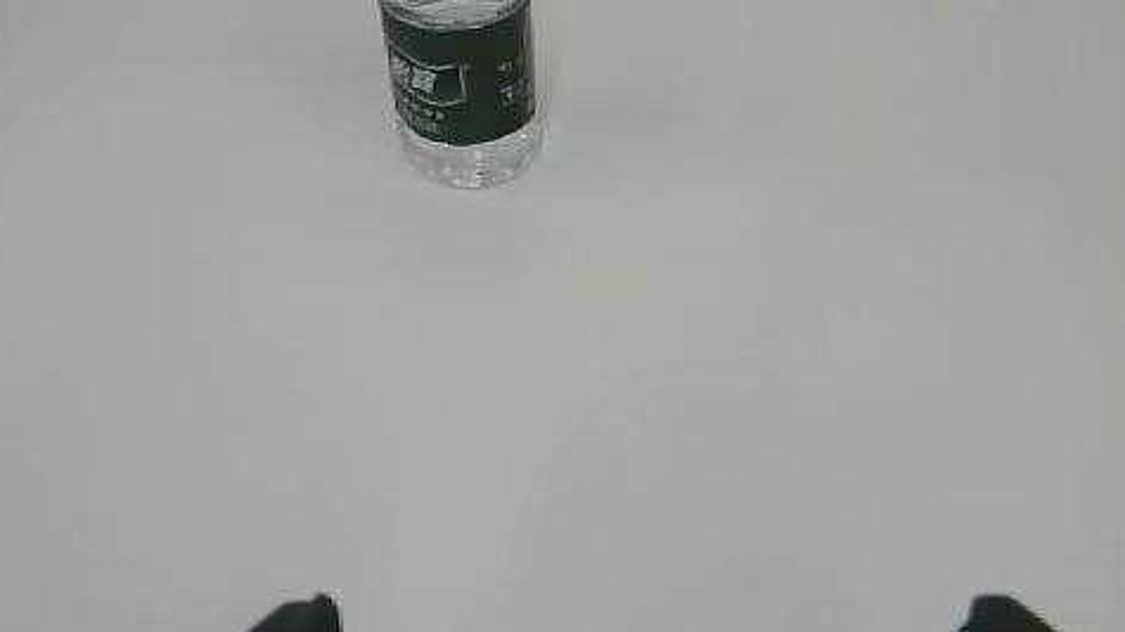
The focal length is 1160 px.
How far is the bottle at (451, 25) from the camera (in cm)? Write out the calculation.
Real span ≈ 5.4 cm
Opposite edges: (384, 29), (528, 21)
Apparent span = √((528 - 384)² + (29 - 21)²) = 144 px
Distance = focal length × real span / apparent span = 1160 × 5.4 / 144 = 43.5 cm
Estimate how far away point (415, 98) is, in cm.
45.5
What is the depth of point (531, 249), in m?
0.47
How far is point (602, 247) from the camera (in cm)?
47.3
